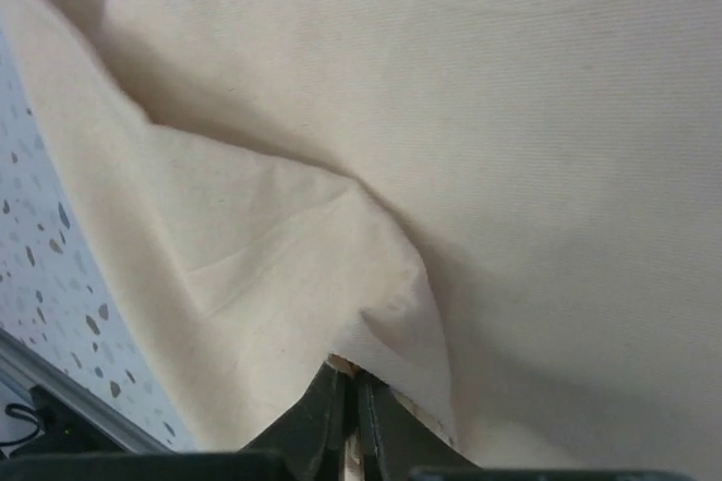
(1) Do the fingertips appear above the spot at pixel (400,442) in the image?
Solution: Yes.
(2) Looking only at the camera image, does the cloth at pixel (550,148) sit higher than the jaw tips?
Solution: Yes.
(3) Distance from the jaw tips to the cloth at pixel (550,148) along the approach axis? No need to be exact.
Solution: 10 millimetres.
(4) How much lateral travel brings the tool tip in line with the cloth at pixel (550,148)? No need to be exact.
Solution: Right 42 millimetres.
